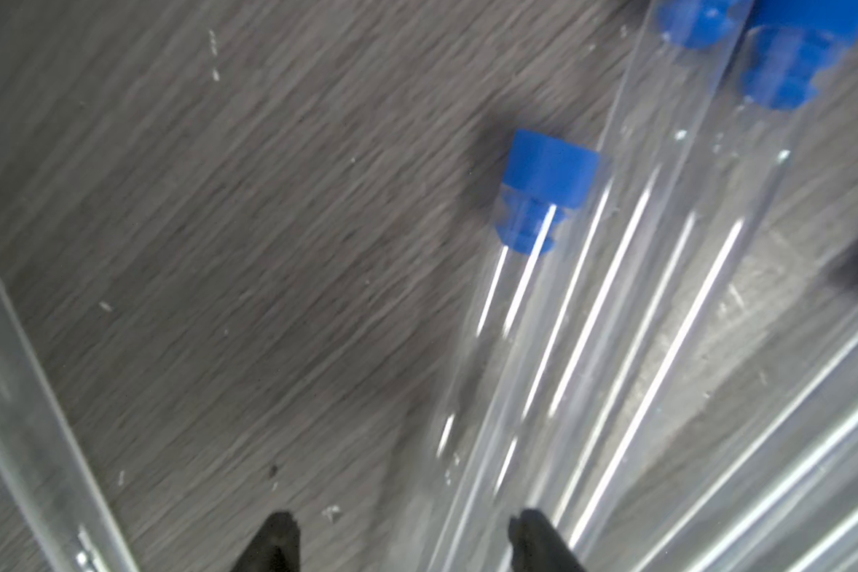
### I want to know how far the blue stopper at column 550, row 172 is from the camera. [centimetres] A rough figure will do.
9 centimetres

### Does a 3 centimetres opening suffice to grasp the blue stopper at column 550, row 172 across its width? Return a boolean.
True

